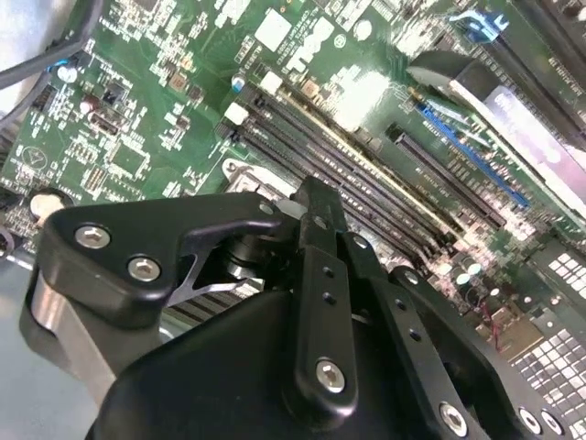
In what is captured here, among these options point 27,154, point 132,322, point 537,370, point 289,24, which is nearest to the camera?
point 132,322

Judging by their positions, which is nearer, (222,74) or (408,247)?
(222,74)

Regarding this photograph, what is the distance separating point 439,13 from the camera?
16.8 cm

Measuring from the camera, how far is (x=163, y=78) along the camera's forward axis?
0.176 meters

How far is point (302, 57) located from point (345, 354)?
0.486ft

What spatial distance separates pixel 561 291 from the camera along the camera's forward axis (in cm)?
21.3

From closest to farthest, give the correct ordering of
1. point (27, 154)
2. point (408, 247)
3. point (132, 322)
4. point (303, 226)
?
point (132, 322), point (303, 226), point (27, 154), point (408, 247)

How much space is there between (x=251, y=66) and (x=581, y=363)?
333 millimetres

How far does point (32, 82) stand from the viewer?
185 mm

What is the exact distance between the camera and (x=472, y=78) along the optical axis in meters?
0.117

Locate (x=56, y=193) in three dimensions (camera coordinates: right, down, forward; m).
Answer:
(-0.130, -0.013, 0.198)

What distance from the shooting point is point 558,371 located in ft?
0.958

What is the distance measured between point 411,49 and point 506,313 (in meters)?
0.182

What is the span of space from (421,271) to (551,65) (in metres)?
0.129

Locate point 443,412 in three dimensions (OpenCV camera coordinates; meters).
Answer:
(0.028, 0.035, 0.065)

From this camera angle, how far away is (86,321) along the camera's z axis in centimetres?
6.6

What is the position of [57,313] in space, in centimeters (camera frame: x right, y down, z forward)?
(-4.6, 1.9, 7.1)

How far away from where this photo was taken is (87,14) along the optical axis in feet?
0.504

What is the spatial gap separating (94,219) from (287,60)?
13.2 centimetres

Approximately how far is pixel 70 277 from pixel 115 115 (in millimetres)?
139

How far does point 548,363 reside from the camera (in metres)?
0.290

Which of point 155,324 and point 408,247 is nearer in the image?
point 155,324

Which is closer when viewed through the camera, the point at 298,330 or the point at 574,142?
the point at 298,330
